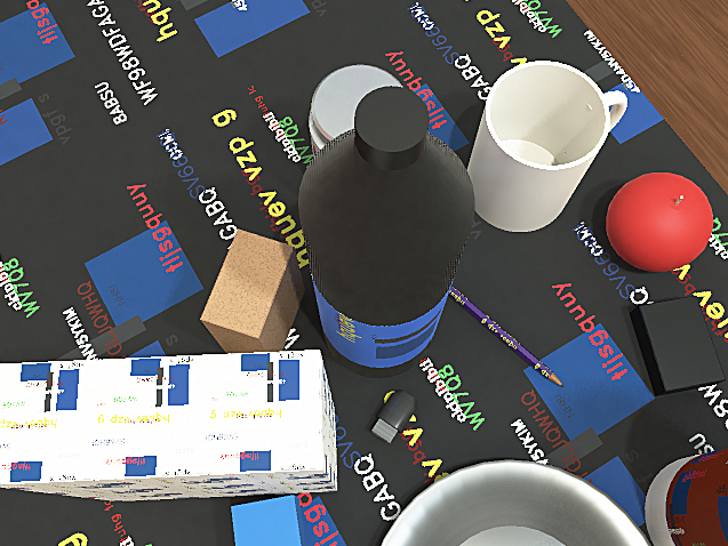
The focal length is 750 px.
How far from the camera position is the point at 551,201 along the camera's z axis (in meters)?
0.566

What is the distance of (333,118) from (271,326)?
0.147 metres

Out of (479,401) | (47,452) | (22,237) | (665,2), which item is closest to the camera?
(47,452)

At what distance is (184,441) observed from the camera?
36.3 centimetres

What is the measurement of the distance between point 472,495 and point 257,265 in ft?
0.737

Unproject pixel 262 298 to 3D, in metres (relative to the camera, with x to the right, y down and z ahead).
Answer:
(-0.067, 0.017, 0.496)

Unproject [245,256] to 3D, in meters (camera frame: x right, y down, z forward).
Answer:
(-0.080, -0.011, 0.506)

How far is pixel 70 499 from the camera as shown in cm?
55.0

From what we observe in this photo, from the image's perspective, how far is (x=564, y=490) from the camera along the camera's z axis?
538 millimetres

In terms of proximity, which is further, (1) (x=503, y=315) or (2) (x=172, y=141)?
(2) (x=172, y=141)

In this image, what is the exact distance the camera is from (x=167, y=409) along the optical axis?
1.208ft

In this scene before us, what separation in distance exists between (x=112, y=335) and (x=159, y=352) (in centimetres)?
4.1

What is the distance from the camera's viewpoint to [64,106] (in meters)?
0.658

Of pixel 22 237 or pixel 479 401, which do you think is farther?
pixel 22 237

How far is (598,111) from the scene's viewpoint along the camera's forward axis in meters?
0.538

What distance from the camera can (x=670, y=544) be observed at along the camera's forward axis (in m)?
0.510

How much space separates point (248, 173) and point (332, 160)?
12.05 inches
